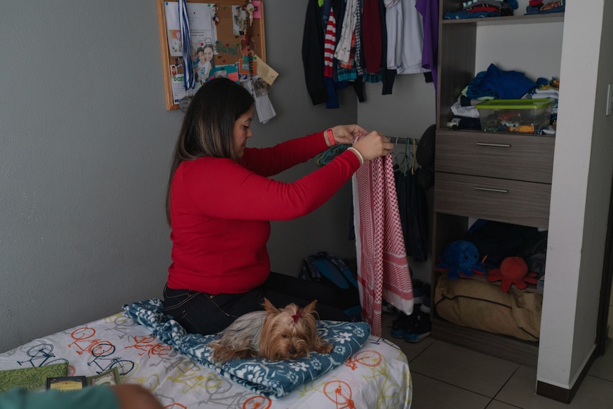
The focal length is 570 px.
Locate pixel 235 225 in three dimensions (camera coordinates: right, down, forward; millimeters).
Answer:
(-248, 75, 1990)

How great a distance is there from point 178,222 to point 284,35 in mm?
1513

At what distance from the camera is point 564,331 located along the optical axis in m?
2.36

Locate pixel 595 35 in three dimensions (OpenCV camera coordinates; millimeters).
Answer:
(1036, -604, 2039)

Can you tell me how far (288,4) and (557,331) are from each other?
2.11m

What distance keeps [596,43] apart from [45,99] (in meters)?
2.06

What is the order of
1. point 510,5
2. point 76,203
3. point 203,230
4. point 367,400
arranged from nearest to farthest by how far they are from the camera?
point 367,400
point 203,230
point 76,203
point 510,5

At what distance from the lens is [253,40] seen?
2938mm

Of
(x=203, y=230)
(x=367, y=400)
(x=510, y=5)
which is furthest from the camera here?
(x=510, y=5)

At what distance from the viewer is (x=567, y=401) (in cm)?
242

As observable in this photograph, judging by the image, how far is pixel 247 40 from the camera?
288 cm

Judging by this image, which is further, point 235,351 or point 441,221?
point 441,221

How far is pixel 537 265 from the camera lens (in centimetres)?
275

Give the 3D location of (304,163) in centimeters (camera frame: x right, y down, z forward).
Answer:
(-1, -24, 333)

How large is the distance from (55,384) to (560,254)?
1.89 metres

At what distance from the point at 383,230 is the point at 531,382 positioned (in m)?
1.07

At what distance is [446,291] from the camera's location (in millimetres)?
2938

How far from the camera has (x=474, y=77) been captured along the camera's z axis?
116 inches

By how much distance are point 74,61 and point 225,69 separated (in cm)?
78

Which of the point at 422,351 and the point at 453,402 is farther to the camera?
the point at 422,351

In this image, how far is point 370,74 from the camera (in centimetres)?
326

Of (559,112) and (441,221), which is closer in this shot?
(559,112)

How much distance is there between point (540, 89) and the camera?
267 centimetres
